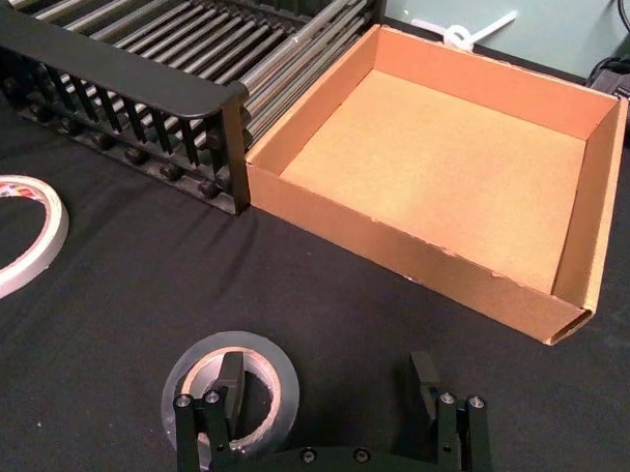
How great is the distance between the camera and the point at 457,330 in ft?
0.724

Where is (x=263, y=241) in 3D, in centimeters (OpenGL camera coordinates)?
(-3.2, -0.4, -25.3)

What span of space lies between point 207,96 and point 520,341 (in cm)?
20.6

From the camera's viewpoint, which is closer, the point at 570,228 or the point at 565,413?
the point at 565,413

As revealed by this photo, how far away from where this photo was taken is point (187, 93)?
0.650 feet

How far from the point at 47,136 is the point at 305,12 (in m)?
0.255

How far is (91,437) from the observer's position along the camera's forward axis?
18.2 centimetres

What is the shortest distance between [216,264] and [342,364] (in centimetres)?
9.4

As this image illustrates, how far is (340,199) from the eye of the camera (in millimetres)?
277

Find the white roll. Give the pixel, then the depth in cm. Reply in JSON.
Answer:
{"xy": [40, 241], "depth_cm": 23.5}

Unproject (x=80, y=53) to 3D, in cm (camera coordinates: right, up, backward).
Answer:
(-12.7, 9.9, -21.9)

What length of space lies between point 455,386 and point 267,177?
5.99 inches

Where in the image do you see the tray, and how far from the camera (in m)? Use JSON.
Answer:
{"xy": [393, 252], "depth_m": 0.230}

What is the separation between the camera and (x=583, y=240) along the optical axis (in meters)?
0.232

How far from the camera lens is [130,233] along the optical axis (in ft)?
0.834

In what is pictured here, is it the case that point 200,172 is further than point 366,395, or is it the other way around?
point 200,172

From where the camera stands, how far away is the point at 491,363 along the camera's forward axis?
8.26 inches

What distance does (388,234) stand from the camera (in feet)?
0.723
